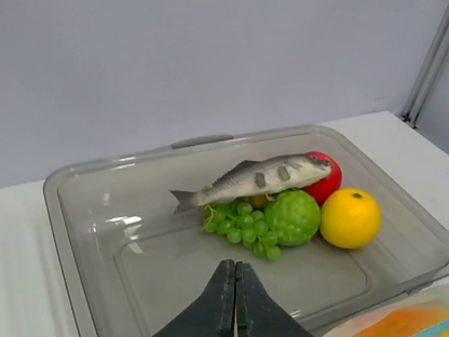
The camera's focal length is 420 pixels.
* **straight-line distance the green fruit at 294,215 to the yellow fruit at 349,226 (centimeters):** 7.3
* **the green fruit at 294,215 depth (centimeters):** 53.0
* **the yellow fruit at 349,226 - width (centimeters):** 7.5
* **the green fruit at 294,215 real width (centimeters):** 6.5
* **viewer distance to the toy fish (centimeters):** 53.9
